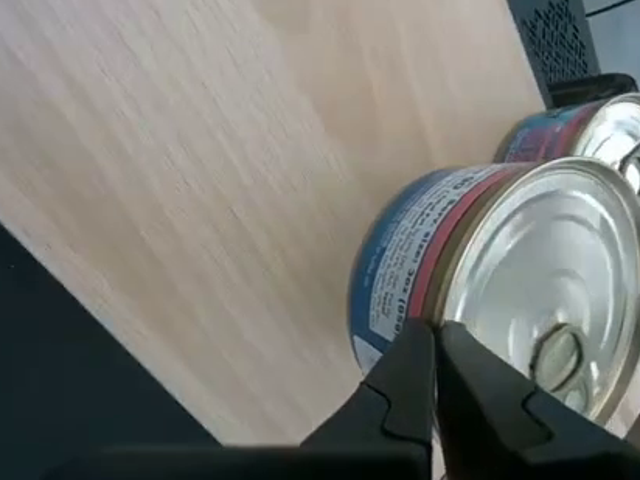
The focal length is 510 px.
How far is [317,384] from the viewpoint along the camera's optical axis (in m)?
0.185

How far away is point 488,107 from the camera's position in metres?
0.208

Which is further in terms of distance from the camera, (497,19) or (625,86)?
(625,86)

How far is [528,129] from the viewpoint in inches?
8.19

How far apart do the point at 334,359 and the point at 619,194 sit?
11.2 centimetres

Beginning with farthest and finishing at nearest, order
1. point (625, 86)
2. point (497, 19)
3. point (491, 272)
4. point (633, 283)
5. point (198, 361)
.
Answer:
point (625, 86)
point (497, 19)
point (198, 361)
point (633, 283)
point (491, 272)

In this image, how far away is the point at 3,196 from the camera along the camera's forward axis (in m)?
0.140

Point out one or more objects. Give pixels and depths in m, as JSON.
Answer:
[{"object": "blue-and-pink pull-tab tin", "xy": [511, 275], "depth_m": 0.117}]

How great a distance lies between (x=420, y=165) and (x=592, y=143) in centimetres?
6.8

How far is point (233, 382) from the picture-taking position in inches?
6.70

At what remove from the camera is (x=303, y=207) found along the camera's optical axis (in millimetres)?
176

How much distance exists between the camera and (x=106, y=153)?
14.9cm

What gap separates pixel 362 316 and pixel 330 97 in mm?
83

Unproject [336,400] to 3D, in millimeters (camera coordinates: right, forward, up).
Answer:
(7, 190, -60)

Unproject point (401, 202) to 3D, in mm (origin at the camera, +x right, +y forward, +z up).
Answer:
(22, 136, 10)

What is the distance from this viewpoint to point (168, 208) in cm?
15.7

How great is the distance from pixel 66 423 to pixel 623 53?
1.839 m

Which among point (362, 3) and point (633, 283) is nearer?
point (633, 283)
